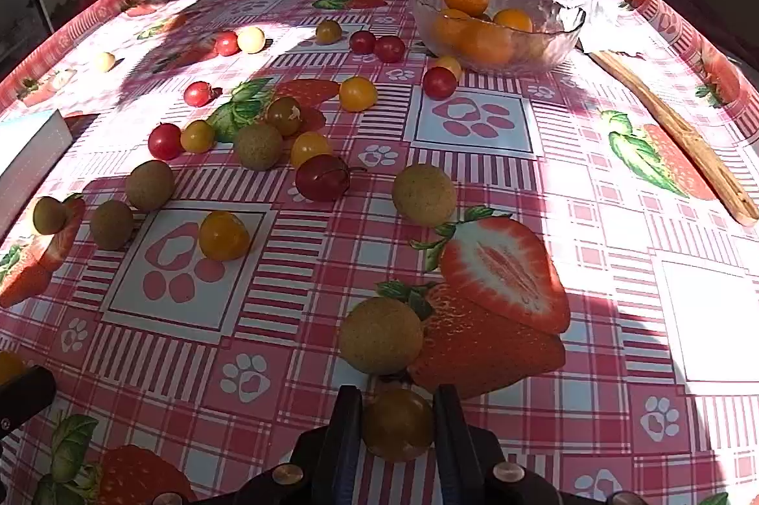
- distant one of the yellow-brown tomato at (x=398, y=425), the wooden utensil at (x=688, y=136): wooden utensil
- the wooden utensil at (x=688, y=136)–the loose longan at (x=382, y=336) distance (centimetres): 25
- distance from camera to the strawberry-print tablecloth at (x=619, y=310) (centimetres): 15
